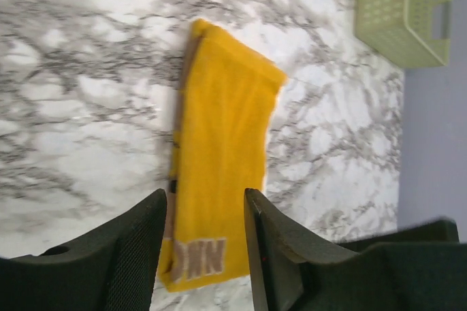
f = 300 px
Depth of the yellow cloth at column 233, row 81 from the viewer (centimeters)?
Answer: About 29.5 centimeters from the camera.
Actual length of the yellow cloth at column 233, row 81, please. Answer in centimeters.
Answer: 24.0 centimeters or so.
